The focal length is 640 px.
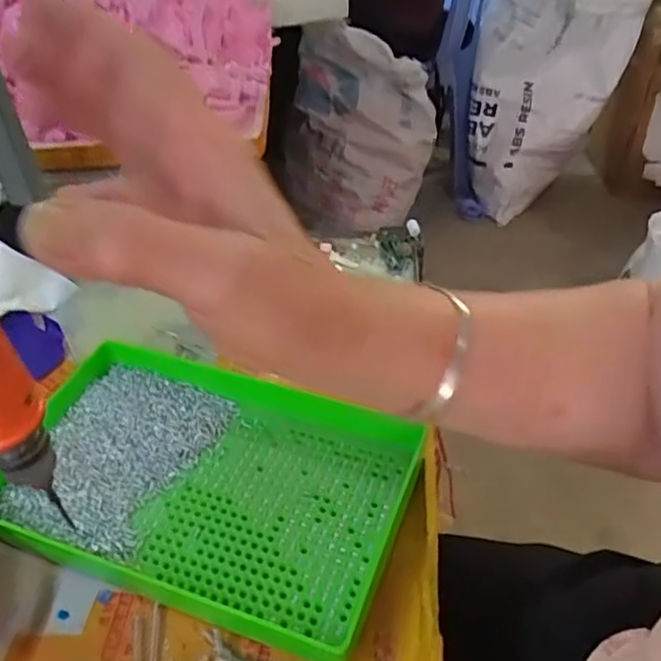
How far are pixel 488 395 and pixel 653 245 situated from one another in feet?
3.656

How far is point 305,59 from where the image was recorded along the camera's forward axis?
1406mm

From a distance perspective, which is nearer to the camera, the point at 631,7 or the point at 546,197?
the point at 631,7

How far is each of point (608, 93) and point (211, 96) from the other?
1.339 metres

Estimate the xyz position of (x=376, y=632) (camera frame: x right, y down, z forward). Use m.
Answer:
(0.025, 0.163, 0.340)

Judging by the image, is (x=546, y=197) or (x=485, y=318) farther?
(x=546, y=197)

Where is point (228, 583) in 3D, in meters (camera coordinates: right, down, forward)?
(-0.056, 0.140, 0.350)

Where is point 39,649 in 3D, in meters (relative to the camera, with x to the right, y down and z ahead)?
(-0.156, 0.171, 0.340)

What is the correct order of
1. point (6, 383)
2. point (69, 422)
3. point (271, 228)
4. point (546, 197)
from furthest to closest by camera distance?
point (546, 197), point (69, 422), point (6, 383), point (271, 228)

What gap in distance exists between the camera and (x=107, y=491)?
0.391 m

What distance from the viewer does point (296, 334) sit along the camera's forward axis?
0.224m

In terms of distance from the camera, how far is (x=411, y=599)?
34.8cm

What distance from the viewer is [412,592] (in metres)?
0.351

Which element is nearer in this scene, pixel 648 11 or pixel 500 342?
pixel 500 342

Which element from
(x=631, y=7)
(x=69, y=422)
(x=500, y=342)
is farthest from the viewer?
(x=631, y=7)

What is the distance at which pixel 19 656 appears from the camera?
33.8 centimetres

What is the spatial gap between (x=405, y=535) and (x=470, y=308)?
0.161 meters

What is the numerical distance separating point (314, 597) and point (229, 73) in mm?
640

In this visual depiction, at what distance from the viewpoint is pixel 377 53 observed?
4.385ft

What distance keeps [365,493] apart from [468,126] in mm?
1545

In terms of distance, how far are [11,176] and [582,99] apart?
155.3 cm

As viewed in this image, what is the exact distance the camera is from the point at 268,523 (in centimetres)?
37.5

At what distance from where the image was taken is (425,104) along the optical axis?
1529mm
